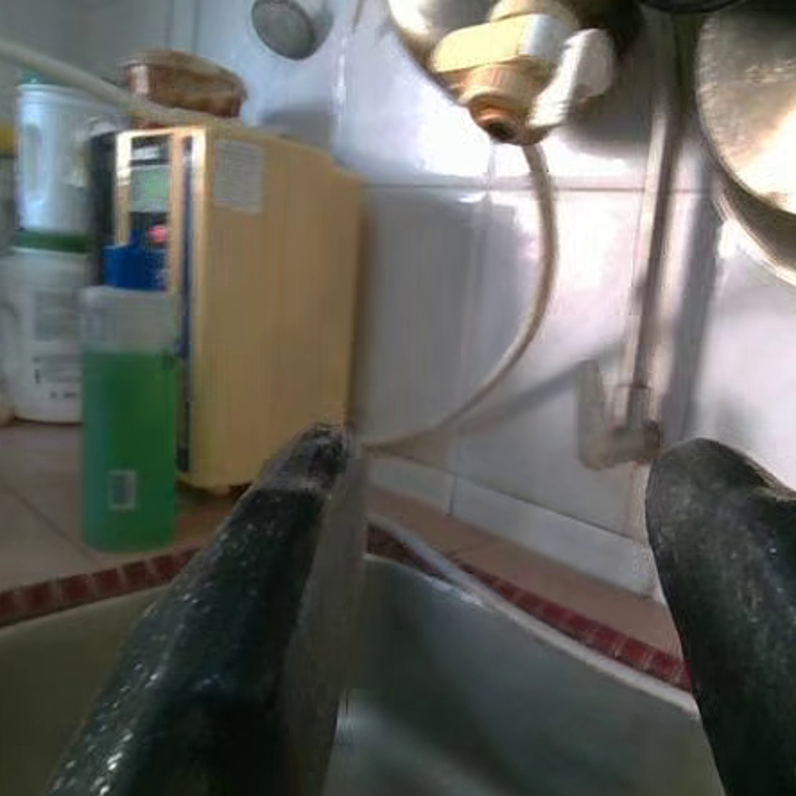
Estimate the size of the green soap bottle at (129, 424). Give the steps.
Actual size ≈ 19.9 cm
Opposite edges: (129, 244), (129, 549)
Size in the image = 549 − 244 = 305 px
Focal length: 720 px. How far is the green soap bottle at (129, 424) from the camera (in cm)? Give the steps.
Depth = focal length × actual size / size in the image = 720 × 19.9 / 305 = 47.0 cm
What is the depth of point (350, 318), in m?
0.642
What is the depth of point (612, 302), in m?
0.504
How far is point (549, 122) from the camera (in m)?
0.297
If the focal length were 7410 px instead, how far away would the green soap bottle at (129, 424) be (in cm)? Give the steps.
Depth = focal length × actual size / size in the image = 7410 × 19.9 / 305 = 483.5 cm
